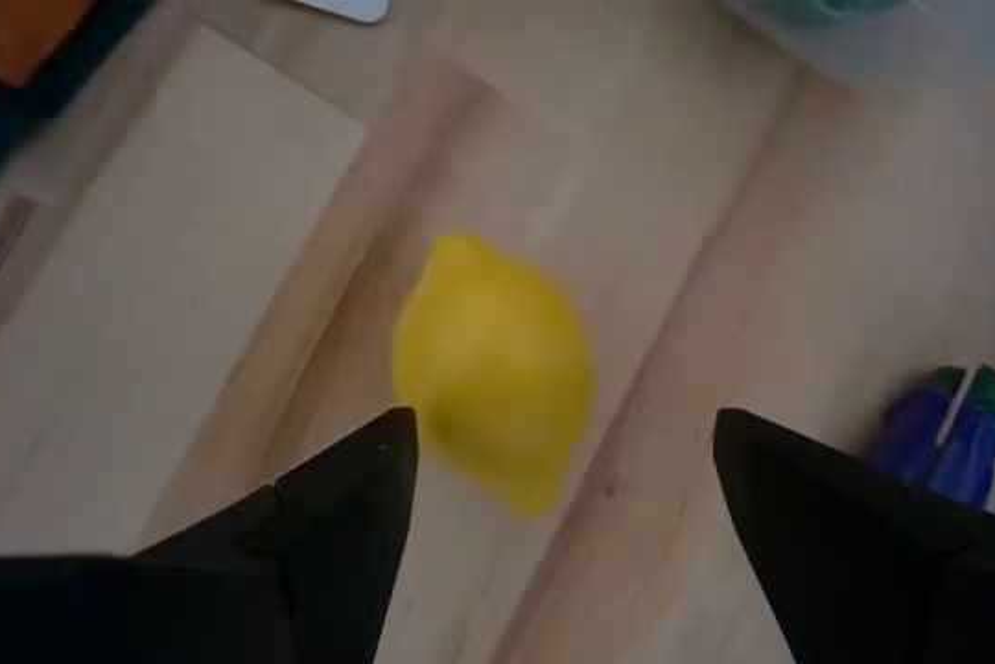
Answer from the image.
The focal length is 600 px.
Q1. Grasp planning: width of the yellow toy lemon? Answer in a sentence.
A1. It measures about 5.6 cm.

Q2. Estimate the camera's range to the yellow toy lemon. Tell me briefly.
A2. Around 14.7 cm.

